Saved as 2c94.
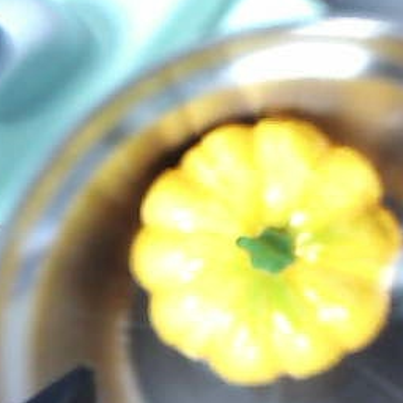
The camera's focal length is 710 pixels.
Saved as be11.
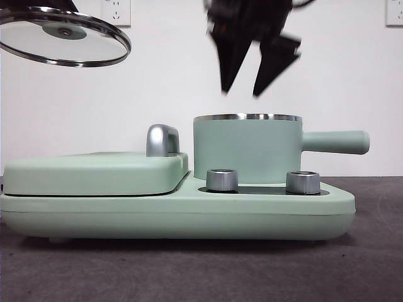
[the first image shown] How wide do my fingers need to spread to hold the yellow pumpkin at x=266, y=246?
2.8 in

